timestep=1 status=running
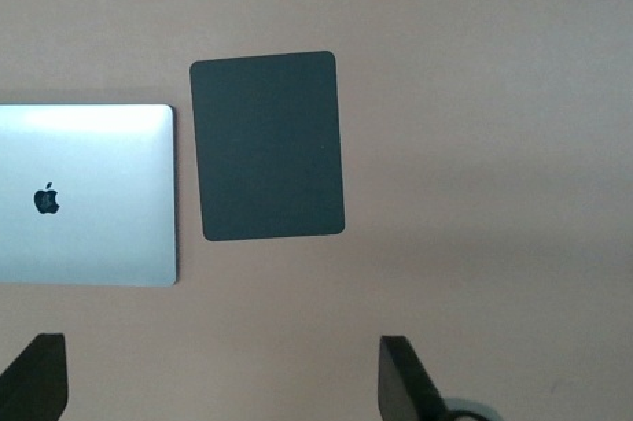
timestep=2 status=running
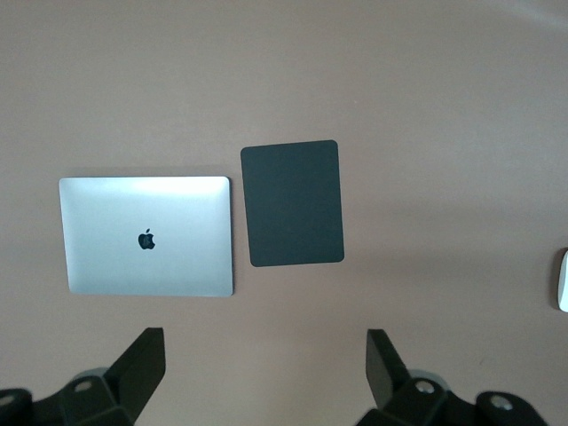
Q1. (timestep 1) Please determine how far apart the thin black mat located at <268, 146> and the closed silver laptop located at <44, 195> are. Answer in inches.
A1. 10.5 inches.

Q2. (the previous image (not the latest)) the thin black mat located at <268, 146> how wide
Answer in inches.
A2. 6.5 inches.

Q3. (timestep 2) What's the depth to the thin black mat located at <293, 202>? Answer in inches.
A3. 23.2 inches.

